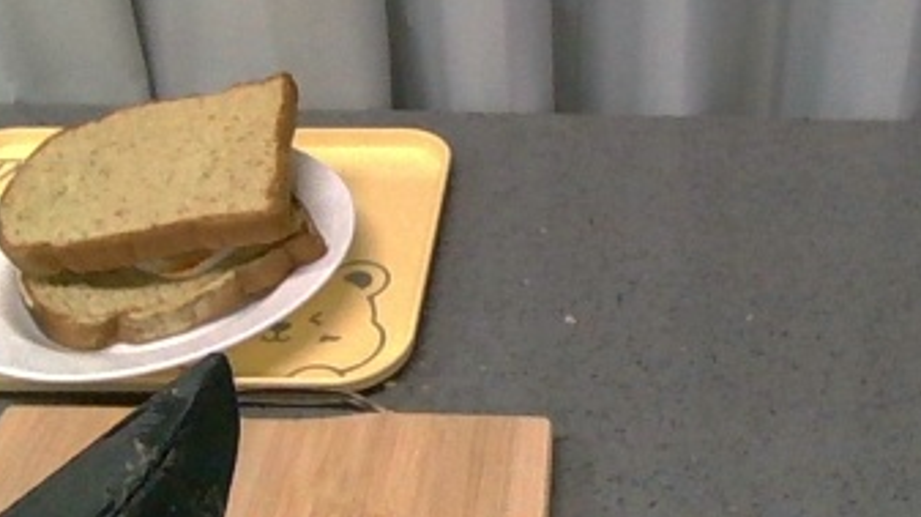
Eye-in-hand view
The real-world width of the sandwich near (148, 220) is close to 0.134m.
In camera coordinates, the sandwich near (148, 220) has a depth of 0.489m.
